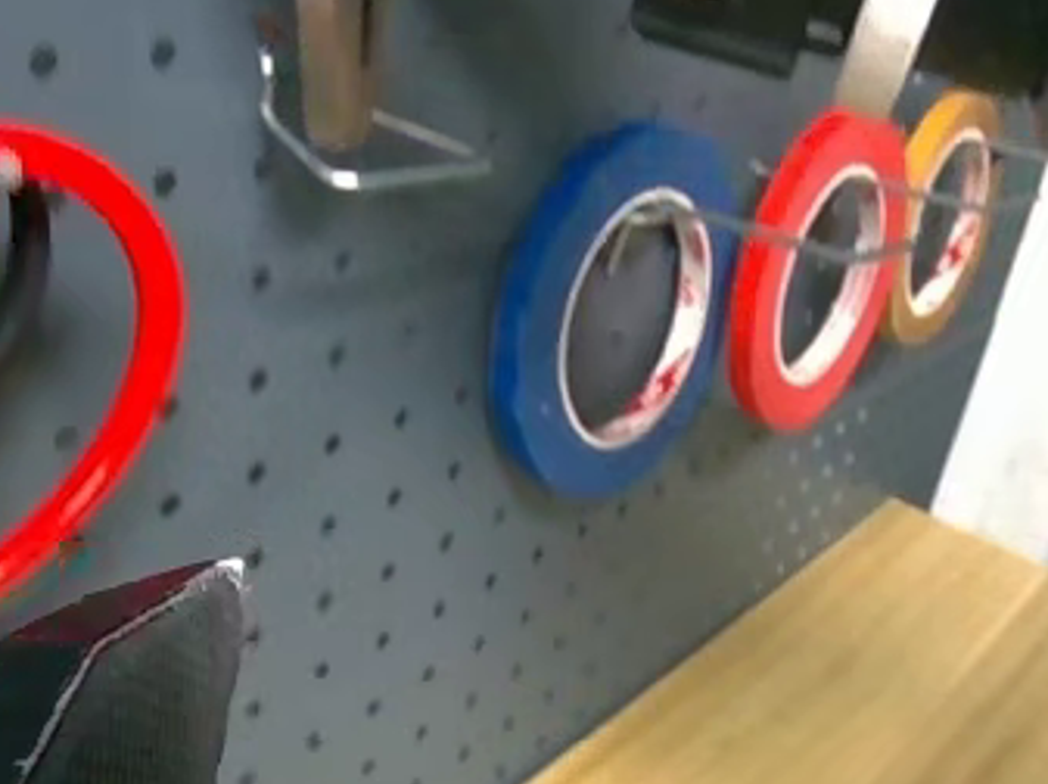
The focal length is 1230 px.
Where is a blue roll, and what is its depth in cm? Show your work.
Pixel: (642, 166)
Edges: (574, 496), (649, 121)
Span in pixels = √((649 - 574)² + (496 - 121)²) = 382 px
Physical span ≈ 11.1 cm
Distance from the camera = focal length · physical span / span in pixels = 1230 · 11.1 / 382 = 35.7 cm
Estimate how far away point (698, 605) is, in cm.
51.6
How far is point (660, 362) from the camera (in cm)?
38.7
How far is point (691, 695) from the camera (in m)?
0.49
